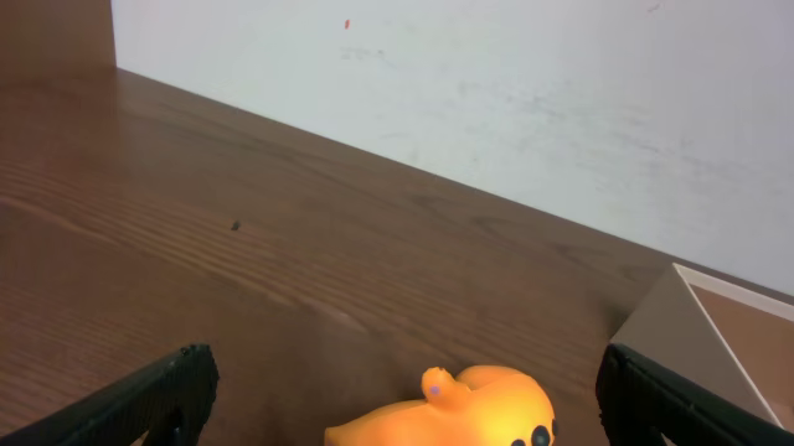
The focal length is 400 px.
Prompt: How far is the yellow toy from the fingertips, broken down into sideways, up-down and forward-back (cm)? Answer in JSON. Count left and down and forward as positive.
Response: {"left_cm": -4.6, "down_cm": 10.8, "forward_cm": 7.6}

